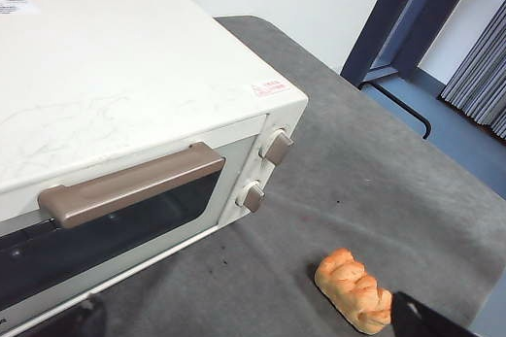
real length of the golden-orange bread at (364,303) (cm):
10.3
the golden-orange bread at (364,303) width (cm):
5.6
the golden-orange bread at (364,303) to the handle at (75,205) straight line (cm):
35.2
